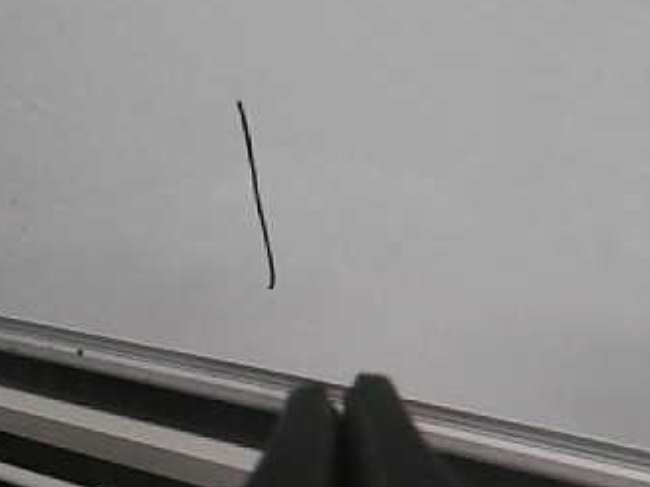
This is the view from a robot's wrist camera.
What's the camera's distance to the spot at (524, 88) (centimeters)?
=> 31 cm.
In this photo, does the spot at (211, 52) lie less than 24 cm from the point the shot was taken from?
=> No.
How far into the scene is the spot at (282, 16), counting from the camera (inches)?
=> 13 in.
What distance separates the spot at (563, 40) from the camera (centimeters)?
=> 30 cm.
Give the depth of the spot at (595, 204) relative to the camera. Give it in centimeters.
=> 32 cm.
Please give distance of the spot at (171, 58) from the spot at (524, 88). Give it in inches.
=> 6 in.
